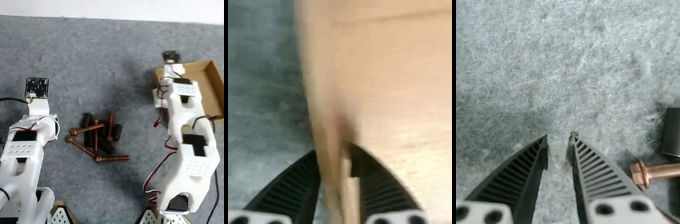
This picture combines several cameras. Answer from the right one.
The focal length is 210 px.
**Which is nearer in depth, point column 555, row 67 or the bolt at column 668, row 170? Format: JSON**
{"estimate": "bolt at column 668, row 170"}

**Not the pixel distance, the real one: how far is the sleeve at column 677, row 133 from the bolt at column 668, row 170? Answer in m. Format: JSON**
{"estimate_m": 0.025}

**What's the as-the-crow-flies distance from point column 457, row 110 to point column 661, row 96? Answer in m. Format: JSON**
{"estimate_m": 0.154}

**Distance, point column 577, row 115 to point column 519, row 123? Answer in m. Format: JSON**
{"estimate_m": 0.043}

